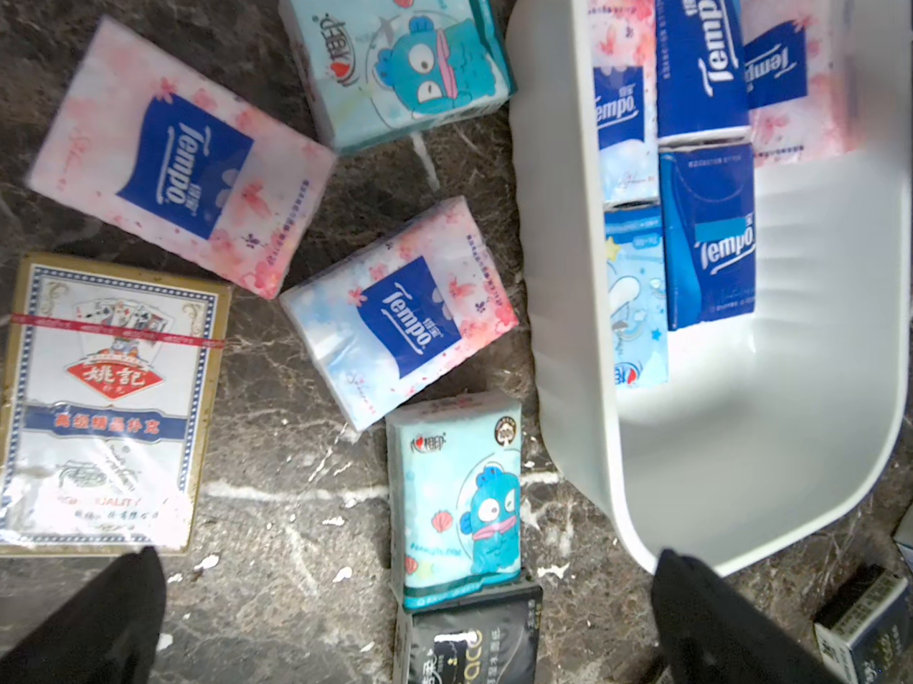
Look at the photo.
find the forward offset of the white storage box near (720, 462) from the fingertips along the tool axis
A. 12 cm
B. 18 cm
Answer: A. 12 cm
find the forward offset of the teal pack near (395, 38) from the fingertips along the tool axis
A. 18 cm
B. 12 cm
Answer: B. 12 cm
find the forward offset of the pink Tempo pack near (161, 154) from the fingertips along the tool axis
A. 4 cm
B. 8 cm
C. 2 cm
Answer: B. 8 cm
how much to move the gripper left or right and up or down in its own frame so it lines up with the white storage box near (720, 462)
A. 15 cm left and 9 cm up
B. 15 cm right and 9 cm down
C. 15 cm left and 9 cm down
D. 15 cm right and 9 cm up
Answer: B. 15 cm right and 9 cm down
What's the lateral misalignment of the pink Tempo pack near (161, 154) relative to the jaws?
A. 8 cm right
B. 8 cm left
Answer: B. 8 cm left
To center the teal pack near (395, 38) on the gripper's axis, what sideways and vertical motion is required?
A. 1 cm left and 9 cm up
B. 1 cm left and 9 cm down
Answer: A. 1 cm left and 9 cm up
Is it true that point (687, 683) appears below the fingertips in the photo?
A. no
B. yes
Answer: B. yes
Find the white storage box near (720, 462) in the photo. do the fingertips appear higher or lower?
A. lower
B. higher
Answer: A. lower
